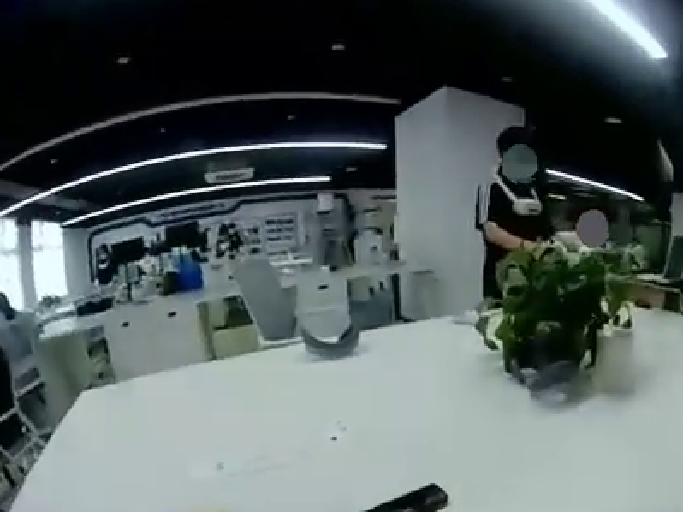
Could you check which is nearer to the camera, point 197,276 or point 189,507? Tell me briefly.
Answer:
Point 189,507 is in front.
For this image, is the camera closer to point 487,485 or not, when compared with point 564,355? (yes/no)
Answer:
Yes
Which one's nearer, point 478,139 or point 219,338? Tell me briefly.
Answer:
Point 478,139 is nearer the lens.
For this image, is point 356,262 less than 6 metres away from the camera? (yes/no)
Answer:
Yes
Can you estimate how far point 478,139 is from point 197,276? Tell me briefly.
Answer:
I'd say 2.21 metres.
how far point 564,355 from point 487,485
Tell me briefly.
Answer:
Looks like 0.37 metres.
